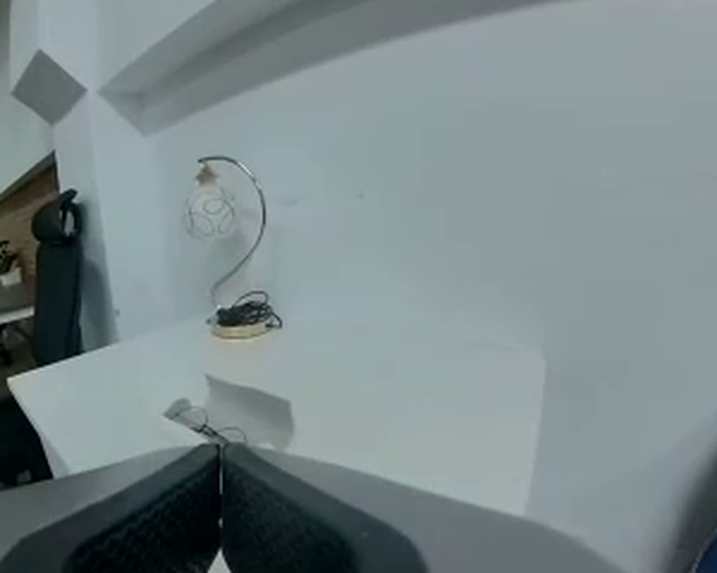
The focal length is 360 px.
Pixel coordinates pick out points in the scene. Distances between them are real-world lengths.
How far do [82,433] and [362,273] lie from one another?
1.909 ft

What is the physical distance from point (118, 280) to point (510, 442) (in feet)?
3.521

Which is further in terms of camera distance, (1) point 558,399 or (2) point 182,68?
(2) point 182,68

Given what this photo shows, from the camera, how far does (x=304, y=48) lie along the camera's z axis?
0.688 m

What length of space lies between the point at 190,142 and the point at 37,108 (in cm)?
71.9

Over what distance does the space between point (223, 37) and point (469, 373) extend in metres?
0.894

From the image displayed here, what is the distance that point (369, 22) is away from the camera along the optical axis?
621 mm

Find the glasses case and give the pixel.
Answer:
(240,411)

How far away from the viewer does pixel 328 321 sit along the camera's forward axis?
0.819 m

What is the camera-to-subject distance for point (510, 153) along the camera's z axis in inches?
23.25

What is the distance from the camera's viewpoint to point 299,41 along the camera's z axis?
2.255 ft

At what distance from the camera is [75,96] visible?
2.712 ft

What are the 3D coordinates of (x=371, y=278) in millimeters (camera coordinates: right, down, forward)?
(27, -17, 751)

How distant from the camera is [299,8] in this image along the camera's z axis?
0.664m

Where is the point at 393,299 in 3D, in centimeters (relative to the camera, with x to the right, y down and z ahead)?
(6.9, 2.6, 74.1)

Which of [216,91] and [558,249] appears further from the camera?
[216,91]

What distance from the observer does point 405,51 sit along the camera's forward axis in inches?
24.08

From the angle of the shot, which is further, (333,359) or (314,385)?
(333,359)
